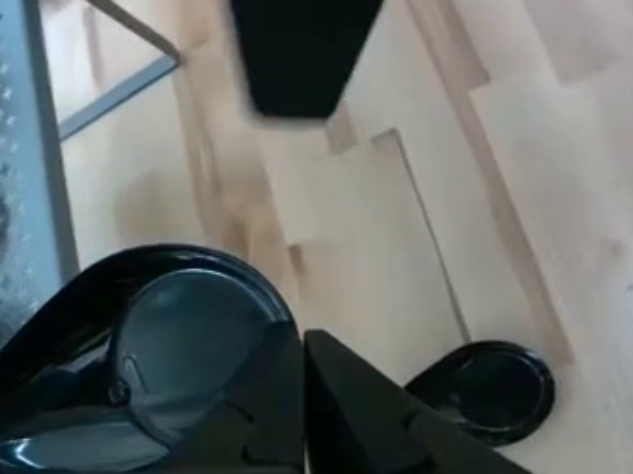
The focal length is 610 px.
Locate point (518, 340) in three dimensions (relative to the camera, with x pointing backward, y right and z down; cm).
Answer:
(-31.5, 10.1, 5.2)

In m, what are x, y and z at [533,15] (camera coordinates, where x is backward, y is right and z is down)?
(-0.345, 0.117, -0.121)

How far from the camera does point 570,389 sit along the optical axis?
0.987 feet

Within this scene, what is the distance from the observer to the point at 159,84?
45.6 cm

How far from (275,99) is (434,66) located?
1.020 ft

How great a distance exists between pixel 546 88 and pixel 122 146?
300 millimetres

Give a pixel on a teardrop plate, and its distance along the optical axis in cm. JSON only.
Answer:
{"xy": [127, 364], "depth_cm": 11.7}

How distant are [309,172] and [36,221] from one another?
17.6 centimetres

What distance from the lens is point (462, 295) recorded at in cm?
33.1

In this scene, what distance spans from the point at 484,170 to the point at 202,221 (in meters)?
0.19

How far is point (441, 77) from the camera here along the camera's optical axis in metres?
0.36

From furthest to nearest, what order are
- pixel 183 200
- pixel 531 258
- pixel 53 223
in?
1. pixel 183 200
2. pixel 531 258
3. pixel 53 223

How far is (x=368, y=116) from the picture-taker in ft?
1.23

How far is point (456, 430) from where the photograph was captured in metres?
0.07

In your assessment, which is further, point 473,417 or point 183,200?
point 183,200

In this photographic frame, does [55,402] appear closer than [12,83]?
Yes

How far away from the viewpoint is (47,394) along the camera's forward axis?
119 mm

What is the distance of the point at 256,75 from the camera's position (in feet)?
0.23
